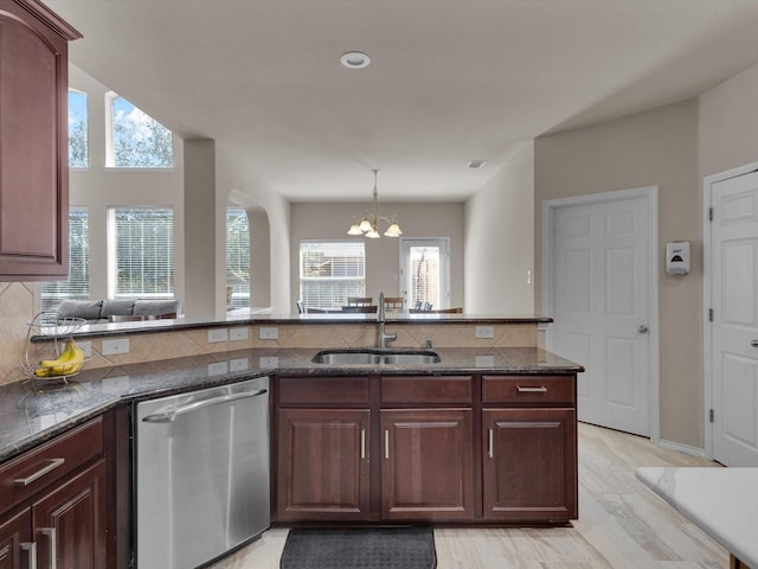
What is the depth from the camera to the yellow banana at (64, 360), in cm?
182.3
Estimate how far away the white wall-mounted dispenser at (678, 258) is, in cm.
325.2
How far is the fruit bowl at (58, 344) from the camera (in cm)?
188.9
